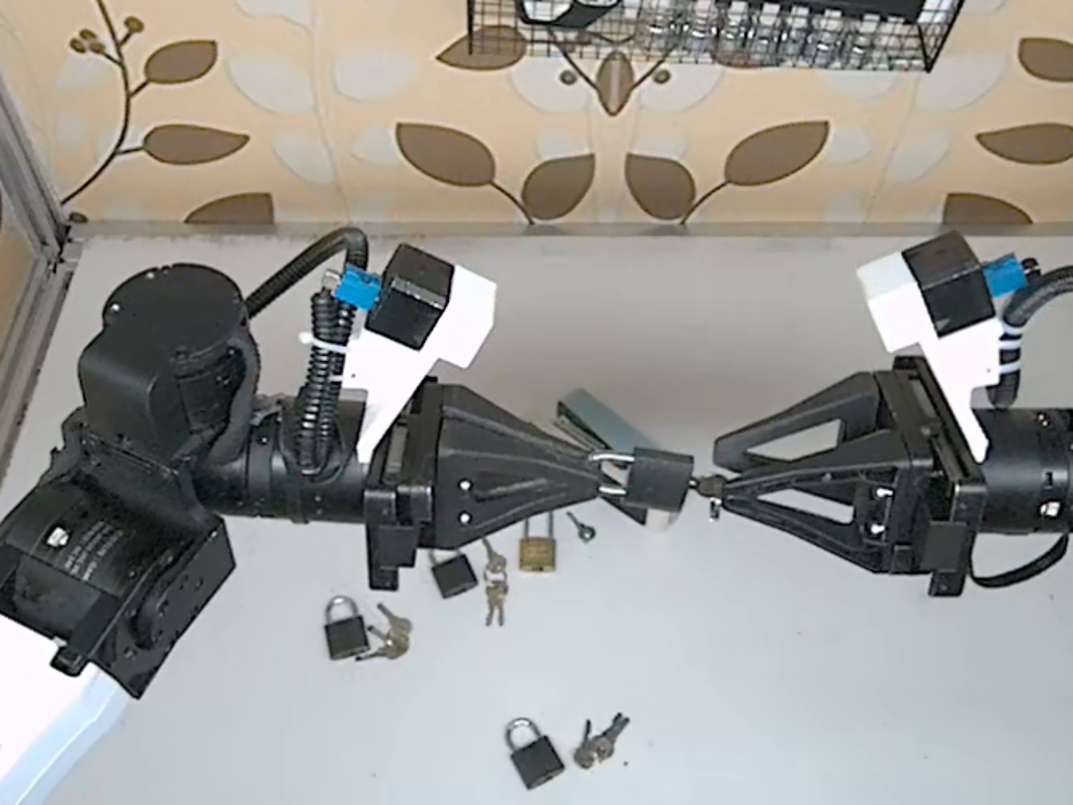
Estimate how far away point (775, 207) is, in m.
1.244
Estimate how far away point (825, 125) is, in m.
1.168
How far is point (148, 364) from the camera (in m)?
0.458
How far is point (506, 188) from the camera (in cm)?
123.5
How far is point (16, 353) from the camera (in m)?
1.200
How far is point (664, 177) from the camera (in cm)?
122.4
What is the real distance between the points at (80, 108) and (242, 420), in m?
0.782
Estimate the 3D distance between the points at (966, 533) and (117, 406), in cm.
34.8
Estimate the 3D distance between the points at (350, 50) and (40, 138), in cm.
34.5
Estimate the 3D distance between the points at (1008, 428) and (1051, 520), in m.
0.043
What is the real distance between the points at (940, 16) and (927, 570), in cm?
50.6
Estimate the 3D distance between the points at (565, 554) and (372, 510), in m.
0.525
